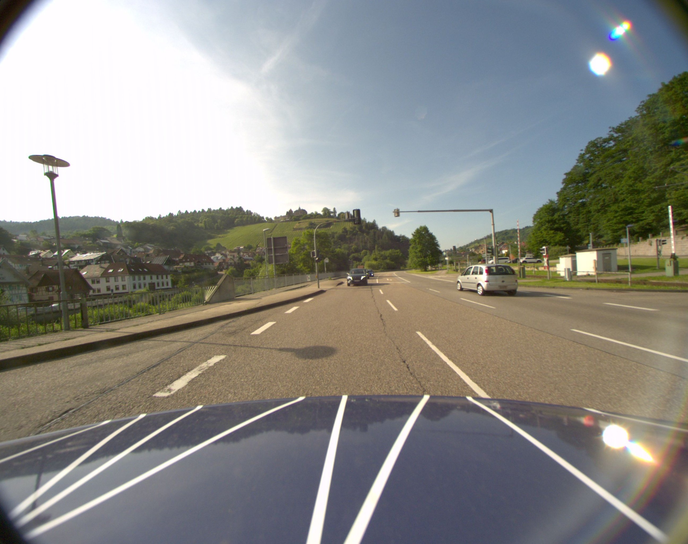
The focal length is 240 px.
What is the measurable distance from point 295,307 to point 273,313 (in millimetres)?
1504

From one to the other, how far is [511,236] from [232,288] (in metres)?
85.8

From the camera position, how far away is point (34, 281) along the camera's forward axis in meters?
54.4

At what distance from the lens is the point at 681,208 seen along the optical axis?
35625 mm

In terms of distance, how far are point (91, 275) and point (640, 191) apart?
466 feet

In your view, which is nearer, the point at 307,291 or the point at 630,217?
the point at 307,291

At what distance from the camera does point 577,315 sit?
702 cm

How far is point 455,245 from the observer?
59.7 m

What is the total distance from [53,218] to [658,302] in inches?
793

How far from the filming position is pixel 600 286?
13.5 meters

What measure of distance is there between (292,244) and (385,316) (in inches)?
1728

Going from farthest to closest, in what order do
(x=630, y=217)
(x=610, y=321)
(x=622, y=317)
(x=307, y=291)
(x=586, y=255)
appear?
(x=630, y=217) → (x=586, y=255) → (x=307, y=291) → (x=622, y=317) → (x=610, y=321)

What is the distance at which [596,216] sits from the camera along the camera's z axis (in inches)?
2520

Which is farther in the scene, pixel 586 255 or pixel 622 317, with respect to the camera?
pixel 586 255

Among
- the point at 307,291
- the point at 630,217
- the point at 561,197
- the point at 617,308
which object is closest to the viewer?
the point at 617,308

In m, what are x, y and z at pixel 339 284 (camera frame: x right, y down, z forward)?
(-0.59, 1.06, 25.37)

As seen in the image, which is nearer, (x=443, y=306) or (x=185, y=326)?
(x=185, y=326)

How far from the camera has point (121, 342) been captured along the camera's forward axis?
592 cm

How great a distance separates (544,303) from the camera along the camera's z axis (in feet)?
29.9

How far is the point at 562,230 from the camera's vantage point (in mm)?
70429

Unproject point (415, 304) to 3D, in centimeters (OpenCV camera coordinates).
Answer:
(289, 121, 1002)

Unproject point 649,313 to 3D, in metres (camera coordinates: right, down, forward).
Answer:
(8.89, 1.14, 7.06)

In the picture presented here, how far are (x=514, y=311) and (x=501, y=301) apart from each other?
8.46 ft
